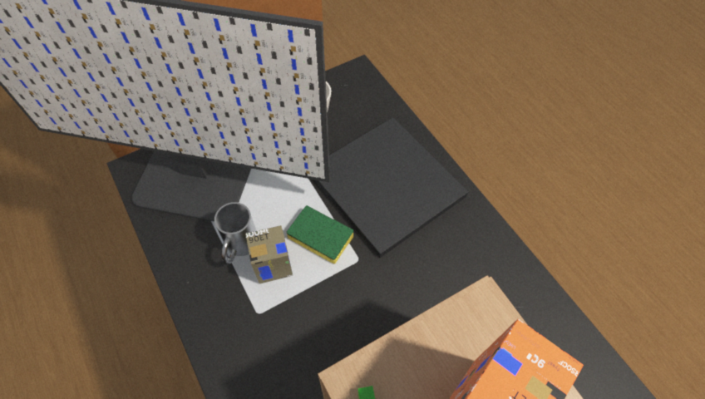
- Distance, the box at x=389, y=186 to the monitor at x=174, y=91?
- 45.7 cm
- How far off is the sponge at x=320, y=234 from the point at x=446, y=199?
- 26.9 cm
- In this picture, how far from the camera is the monitor at x=174, y=91?
- 79.1 cm
- Estimate depth: the box at x=389, y=186.
- 102.5 cm
